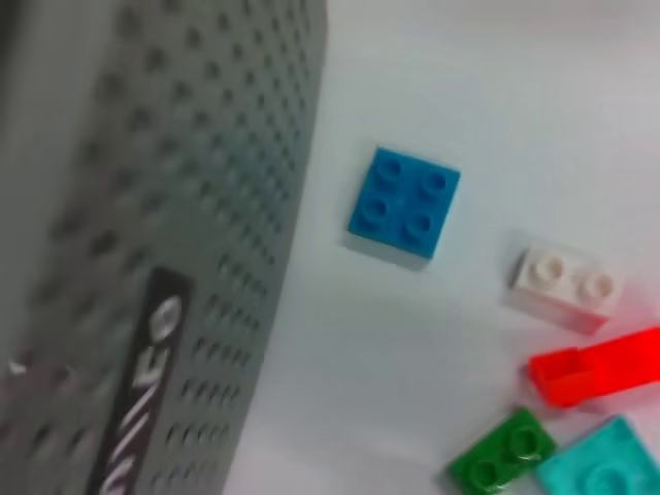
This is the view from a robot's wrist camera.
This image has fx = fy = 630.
(1) How wide is the blue block where the fingers would close on it? Answer in a sentence.
Solution: A grasp on the blue block requires a jaw opening of about 3.0 cm.
(2) The blue block is how far from the camera? Answer in a sentence.
Solution: From the viewpoint of this photo, the blue block is 21.6 cm away.
